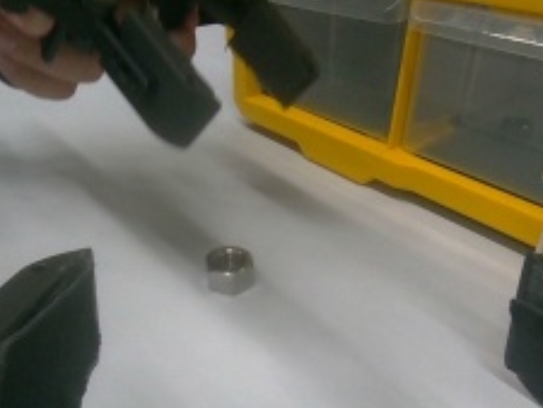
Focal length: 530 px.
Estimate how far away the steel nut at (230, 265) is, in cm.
25.3
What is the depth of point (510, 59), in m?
0.237
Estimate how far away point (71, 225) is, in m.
0.285
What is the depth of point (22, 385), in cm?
6.9
